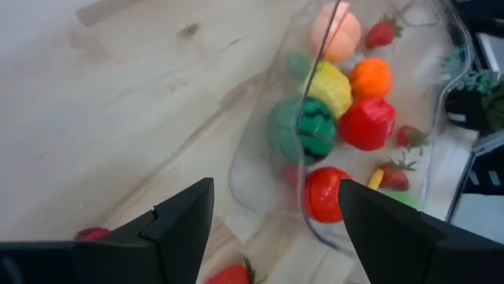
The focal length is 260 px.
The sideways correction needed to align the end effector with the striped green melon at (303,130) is 2.9 cm right.
